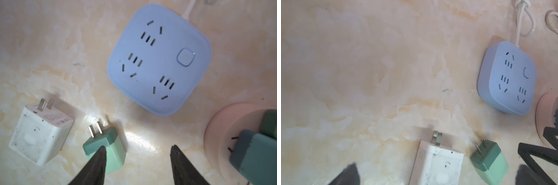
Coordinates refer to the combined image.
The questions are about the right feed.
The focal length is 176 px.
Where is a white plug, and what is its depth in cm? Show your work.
Position in the image: (435, 175)
Edges: (414, 163), (460, 172)
Apparent span = √((460 - 414)² + (172 - 163)²) = 47 px
Real span ≈ 5.8 cm
Distance from the camera = focal length × real span / apparent span = 176 × 5.8 / 47 = 21.7 cm
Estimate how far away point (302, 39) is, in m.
0.185
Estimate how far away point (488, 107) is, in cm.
28.9
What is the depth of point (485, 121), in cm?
28.3
